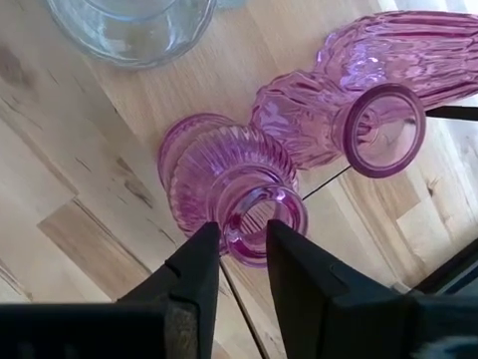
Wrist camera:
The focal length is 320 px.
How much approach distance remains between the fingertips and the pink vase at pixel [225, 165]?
0.035 m
